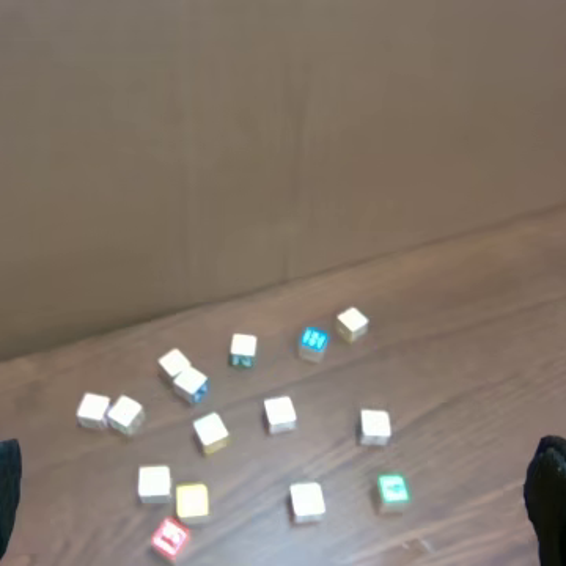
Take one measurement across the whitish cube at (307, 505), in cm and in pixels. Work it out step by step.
Actual span ≈ 3.7 cm
Opposite edges: (305, 484), (310, 521)
Span in pixels = √((310 − 305)² + (521 − 484)²) = 37 px
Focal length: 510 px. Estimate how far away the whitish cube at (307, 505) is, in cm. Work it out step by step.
Distance from the camera = focal length × actual span / span in pixels = 510 × 3.7 / 37 = 51.0 cm
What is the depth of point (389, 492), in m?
0.548
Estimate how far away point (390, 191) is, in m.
0.726
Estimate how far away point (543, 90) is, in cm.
69.7
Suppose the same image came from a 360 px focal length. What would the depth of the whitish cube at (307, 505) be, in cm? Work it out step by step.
Distance from the camera = focal length × actual span / span in pixels = 360 × 3.7 / 37 = 36.0 cm
